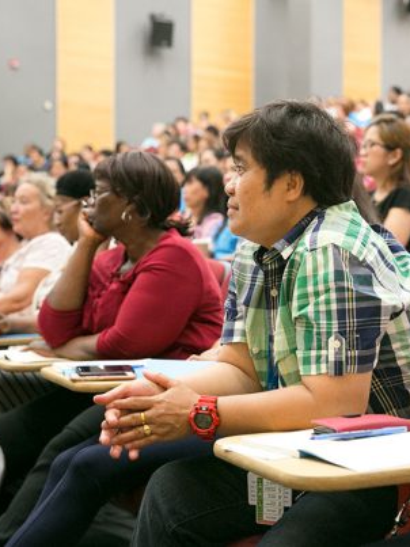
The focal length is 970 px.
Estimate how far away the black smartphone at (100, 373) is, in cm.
212.9
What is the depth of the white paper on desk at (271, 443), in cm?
136.9
